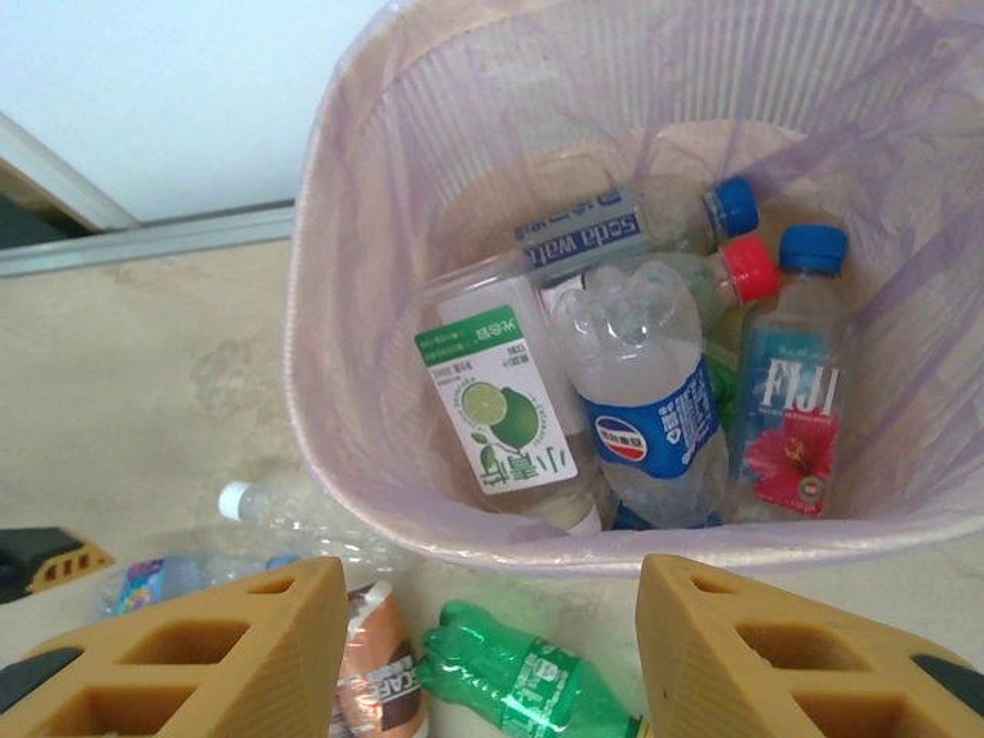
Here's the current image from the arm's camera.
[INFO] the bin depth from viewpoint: 0.314 meters
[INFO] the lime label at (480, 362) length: 0.091 meters
